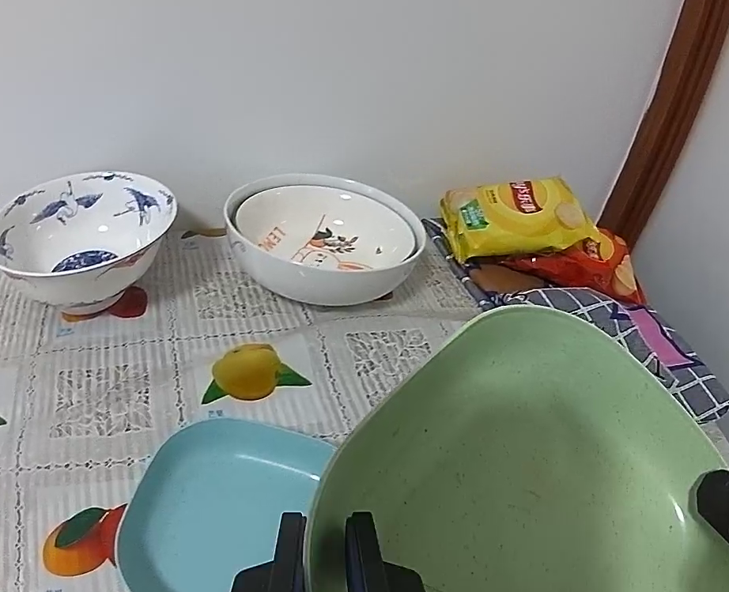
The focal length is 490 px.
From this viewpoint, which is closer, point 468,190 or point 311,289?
point 311,289

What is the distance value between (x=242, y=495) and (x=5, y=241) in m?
0.32

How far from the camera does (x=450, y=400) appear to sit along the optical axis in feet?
0.49

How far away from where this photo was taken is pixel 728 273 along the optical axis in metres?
0.58

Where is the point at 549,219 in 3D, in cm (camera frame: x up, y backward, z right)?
(9.7, -54.1, 21.5)

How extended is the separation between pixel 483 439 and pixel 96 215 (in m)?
0.45

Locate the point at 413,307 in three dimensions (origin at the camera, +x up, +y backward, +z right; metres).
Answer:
(-0.011, -0.495, 0.049)

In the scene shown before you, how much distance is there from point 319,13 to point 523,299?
356mm

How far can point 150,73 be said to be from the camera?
41.4 cm

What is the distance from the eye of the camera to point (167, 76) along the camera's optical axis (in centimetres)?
42.3

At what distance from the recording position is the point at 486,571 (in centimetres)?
12.5

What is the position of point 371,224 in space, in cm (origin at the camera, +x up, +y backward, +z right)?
(8.0, -53.6, 0.8)

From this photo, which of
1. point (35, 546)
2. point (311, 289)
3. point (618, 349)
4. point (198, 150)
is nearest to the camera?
point (618, 349)

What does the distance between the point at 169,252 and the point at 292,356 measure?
7.91 inches

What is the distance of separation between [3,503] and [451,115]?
0.60 m

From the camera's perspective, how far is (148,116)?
44.0 cm

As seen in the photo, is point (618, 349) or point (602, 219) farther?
point (602, 219)

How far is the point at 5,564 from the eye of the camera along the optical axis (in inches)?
8.05

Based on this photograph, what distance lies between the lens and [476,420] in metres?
0.15

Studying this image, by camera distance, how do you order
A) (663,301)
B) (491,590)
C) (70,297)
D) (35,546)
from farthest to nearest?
(663,301), (70,297), (35,546), (491,590)

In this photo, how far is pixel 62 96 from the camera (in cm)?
38.7

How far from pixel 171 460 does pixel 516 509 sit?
0.22m

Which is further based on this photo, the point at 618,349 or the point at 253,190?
the point at 253,190
